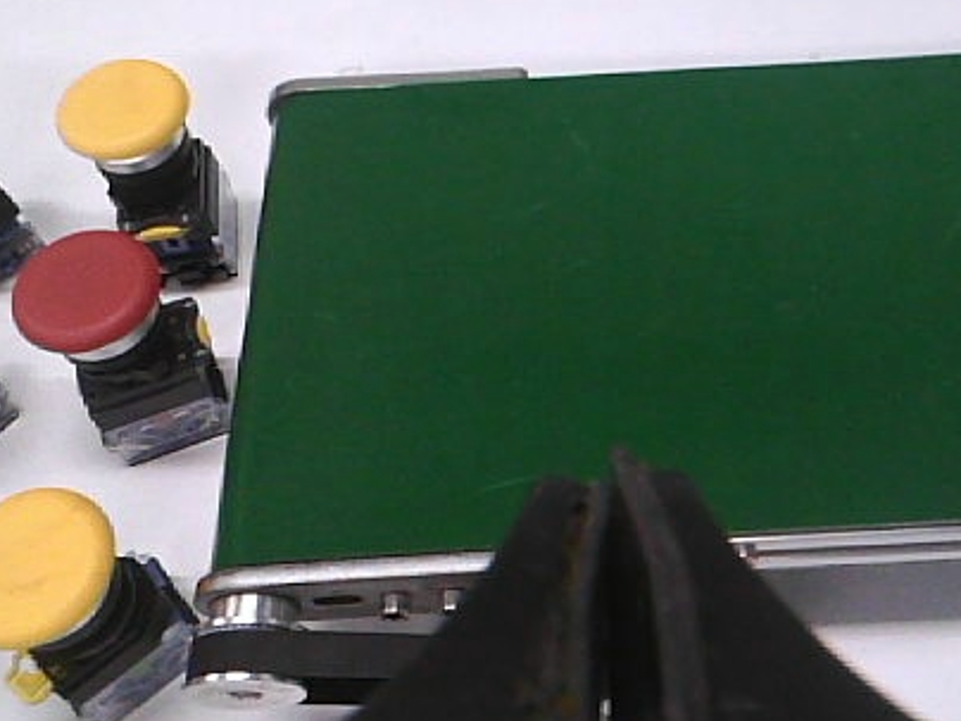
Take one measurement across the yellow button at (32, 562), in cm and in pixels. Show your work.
True size ≈ 3.7 cm
Opposite edges: (32, 491), (32, 646)
Size in pixels = 646 - 491 = 155 px
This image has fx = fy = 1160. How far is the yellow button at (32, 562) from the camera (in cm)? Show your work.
Distance = focal length · true size / size in pixels = 1160 · 3.7 / 155 = 27.7 cm
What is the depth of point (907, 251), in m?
0.319
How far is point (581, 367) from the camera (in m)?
0.302
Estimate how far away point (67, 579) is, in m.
0.273
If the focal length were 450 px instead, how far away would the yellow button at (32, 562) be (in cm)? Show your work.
Distance = focal length · true size / size in pixels = 450 · 3.7 / 155 = 10.7 cm
